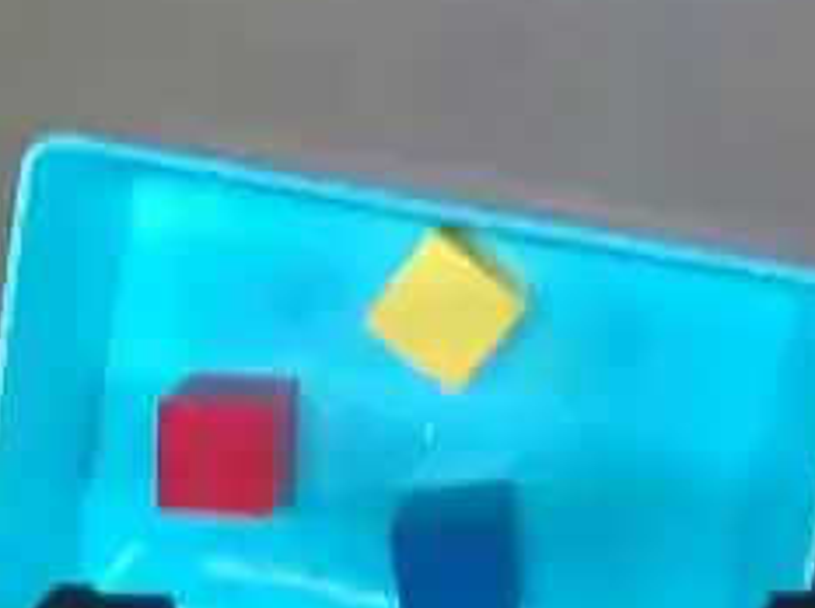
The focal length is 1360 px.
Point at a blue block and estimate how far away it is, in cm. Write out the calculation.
Position in the image: (456, 536)
Endpoints: (393, 562), (515, 555)
Span in pixels = √((515 − 393)² + (562 − 555)²) = 122 px
Physical span ≈ 5.1 cm
Distance from the camera = focal length × physical span / span in pixels = 1360 × 5.1 / 122 = 56.9 cm
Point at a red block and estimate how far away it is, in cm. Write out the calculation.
Position in the image: (229, 424)
Endpoints: (160, 441), (293, 448)
Span in pixels = √((293 − 160)² + (448 − 441)²) = 133 px
Physical span ≈ 5.4 cm
Distance from the camera = focal length × physical span / span in pixels = 1360 × 5.4 / 133 = 55.2 cm
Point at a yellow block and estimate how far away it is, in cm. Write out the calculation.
Position in the image: (449, 309)
Endpoints: (406, 361), (485, 259)
Span in pixels = √((485 − 406)² + (361 − 259)²) = 129 px
Physical span ≈ 5.4 cm
Distance from the camera = focal length × physical span / span in pixels = 1360 × 5.4 / 129 = 56.9 cm
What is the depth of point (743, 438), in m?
0.605
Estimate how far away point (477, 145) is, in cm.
59.4
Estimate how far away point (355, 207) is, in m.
0.596
